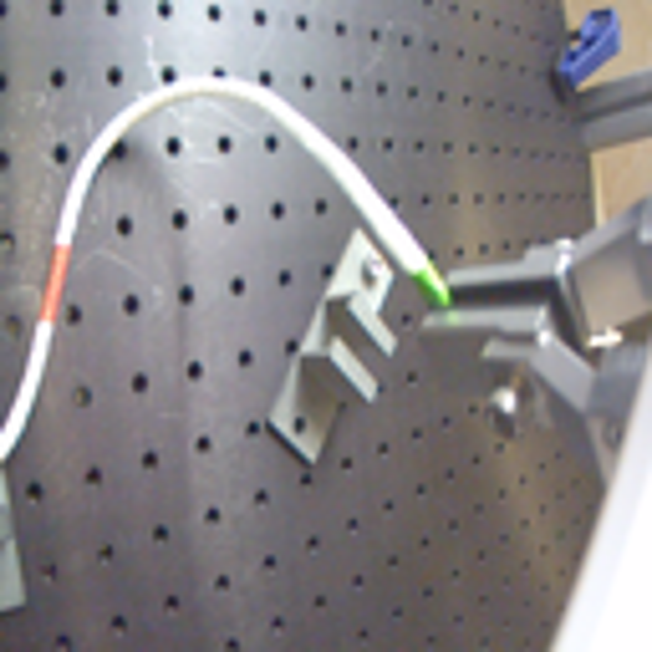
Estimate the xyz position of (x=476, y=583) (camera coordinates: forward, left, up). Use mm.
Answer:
(329, -96, -125)

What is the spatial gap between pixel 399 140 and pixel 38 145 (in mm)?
191

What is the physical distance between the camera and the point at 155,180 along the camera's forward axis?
0.22 meters

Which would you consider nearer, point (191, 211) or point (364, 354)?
point (191, 211)

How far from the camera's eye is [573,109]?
41.5cm

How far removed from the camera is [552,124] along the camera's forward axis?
39.3 centimetres

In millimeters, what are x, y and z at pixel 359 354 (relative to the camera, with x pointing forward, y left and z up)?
(277, -15, -9)

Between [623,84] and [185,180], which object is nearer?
[185,180]

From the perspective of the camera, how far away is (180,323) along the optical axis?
222mm

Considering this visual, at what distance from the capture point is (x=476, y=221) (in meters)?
0.33

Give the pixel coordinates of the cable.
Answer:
(191, 89)

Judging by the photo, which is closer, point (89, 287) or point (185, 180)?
point (89, 287)

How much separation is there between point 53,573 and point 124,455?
0.05 meters

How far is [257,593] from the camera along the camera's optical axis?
9.43 inches

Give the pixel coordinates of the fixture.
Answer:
(333, 364)

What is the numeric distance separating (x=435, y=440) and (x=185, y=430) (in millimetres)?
150

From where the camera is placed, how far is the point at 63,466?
0.19 m

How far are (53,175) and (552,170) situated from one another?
351 millimetres

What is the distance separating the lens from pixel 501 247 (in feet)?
1.14
